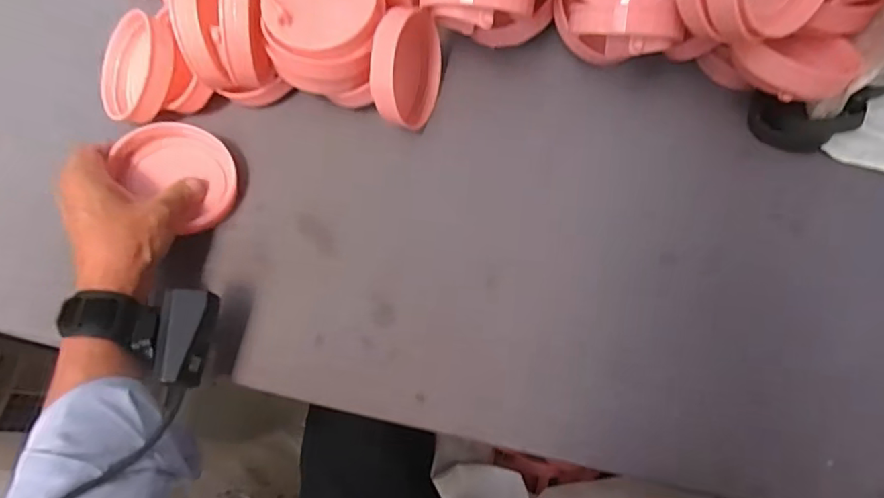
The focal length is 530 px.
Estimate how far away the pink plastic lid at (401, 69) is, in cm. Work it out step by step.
Edge pixels: (410, 7), (402, 128)
Actual size ≈ 10.4 cm
Apparent size = √((410 - 402)² + (128 - 7)²) = 121 px
Distance = focal length × actual size / apparent size = 530 × 10.4 / 121 = 45.6 cm
